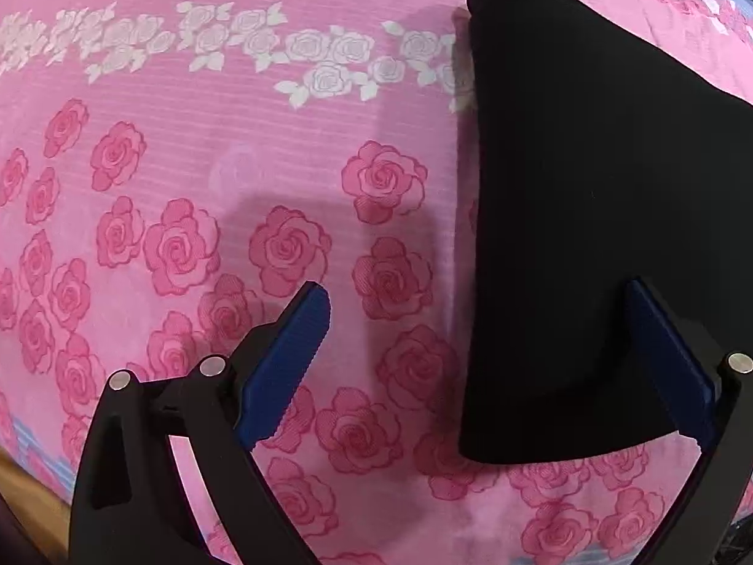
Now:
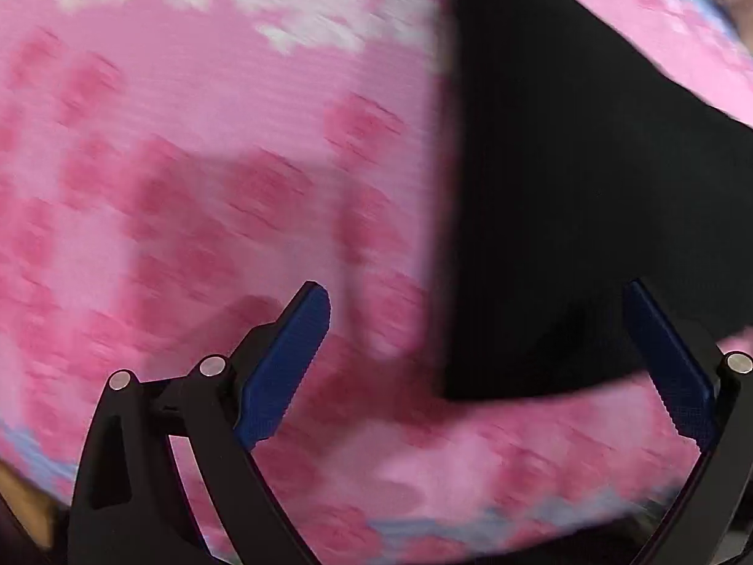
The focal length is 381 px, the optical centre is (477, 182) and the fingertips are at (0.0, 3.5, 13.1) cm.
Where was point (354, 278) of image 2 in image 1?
[379, 334]
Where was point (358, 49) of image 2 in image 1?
[376, 95]
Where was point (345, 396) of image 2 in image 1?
[369, 451]
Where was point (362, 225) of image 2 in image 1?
[384, 279]
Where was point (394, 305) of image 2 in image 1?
[421, 360]
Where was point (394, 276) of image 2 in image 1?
[419, 330]
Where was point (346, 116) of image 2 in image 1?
[365, 165]
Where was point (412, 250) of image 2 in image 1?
[436, 302]
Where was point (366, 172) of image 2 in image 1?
[386, 223]
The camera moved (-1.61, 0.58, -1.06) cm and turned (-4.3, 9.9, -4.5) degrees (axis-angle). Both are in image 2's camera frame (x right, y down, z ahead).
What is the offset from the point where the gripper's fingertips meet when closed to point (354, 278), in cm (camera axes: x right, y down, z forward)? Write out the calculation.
Match in image 1: (379, 334)
Lens distortion: small
With the camera's turn undone = (379, 334) rotated by (4.3, -9.9, 4.5) degrees = (297, 299)
Parallax in x = 297 − 354 = -57 px
Pixels from centre = 297 − 477 = -180 px
Depth = (focal length × move right − pixels from centre × move ahead) / parallax = (381 × (-1.61) − (-180) × (-1.06)) / (-57) = (-613.41 − 190.8) / (-57) = -804.21 / (-57) = 14.1 cm
Right of the camera ≈ -4.8 cm
Down from the camera ≈ 3.8 cm
Offset = (right, down, depth) − fingertips = (-4.8, 3.8, 14.1) − (0.0, 3.5, 13.1) = (-4.8, 0.3, 1.0) cm
If I closed now, would that point be between the fingertips? maybe
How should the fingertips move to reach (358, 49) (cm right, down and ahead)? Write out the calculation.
Match in image 1: (376, 95)
Lens distortion: too large to triangulate
Depth ≈ 17.3 cm
Right of the camera ≈ -5.8 cm
Down from the camera ≈ -6.5 cm
Offset = (right, down, depth) − fingertips = (-5.8, -6.5, 17.3) − (0.0, 3.5, 13.1) = (-5.8, -10.0, 4.2) cm
If I closed now, would that point be between the fingertips? no
